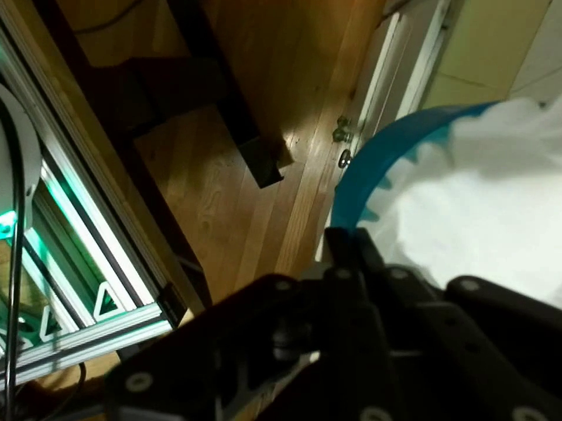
> What depth does the camera see point x=91, y=56 at? I need it in m. Digits only.
1.22
> Please tell me whether point x=354, y=21 or the floor @ x=234, y=217 is farther from the camera.
floor @ x=234, y=217
> What's the range from the camera to point x=389, y=89? I need it in m. Digits only.
0.57
